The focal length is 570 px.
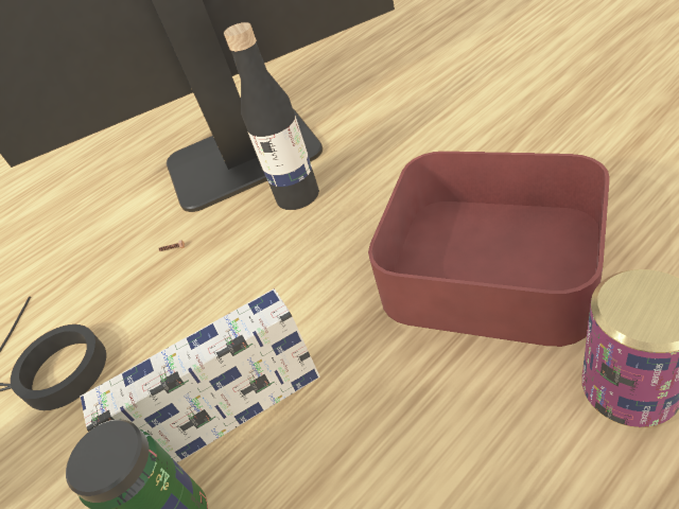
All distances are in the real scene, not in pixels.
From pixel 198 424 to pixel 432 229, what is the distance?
0.33 m

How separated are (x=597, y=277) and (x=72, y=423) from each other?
20.45 inches

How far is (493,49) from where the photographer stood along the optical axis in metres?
0.92

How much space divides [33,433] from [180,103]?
0.65 metres

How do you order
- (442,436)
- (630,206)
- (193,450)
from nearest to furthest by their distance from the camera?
(442,436)
(193,450)
(630,206)

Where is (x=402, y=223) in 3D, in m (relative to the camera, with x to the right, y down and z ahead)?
(0.071, -0.035, 0.633)

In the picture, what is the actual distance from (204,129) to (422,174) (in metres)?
0.45

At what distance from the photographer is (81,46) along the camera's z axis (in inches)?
26.81

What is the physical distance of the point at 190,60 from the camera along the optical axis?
0.71m

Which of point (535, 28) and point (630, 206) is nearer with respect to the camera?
point (630, 206)

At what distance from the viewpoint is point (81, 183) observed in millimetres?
915

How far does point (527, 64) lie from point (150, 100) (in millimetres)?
554

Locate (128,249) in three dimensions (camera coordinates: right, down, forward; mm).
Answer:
(-283, -6, 762)

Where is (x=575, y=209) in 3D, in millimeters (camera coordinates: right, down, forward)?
(259, -49, 621)

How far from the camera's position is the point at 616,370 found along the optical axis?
40.5 centimetres

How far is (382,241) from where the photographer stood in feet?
1.89

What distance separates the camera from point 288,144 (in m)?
0.68

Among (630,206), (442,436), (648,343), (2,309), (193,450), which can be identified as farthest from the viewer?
(2,309)

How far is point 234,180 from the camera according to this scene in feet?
2.63

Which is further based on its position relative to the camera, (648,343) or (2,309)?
(2,309)

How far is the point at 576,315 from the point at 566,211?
178mm

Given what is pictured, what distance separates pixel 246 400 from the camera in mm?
514

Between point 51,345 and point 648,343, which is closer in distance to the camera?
point 648,343
